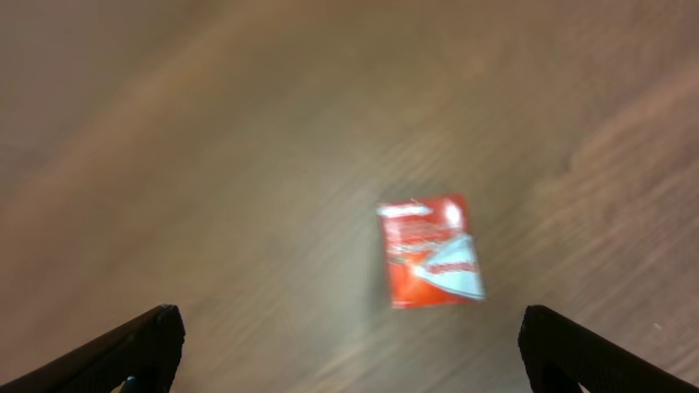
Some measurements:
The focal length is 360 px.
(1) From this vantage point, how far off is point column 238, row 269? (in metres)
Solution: 0.349
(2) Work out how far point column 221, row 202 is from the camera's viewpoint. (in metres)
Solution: 0.365
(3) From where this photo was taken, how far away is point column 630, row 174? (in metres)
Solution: 0.301
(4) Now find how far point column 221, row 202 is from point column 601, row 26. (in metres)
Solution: 0.403
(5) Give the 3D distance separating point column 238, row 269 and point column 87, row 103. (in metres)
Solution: 0.279
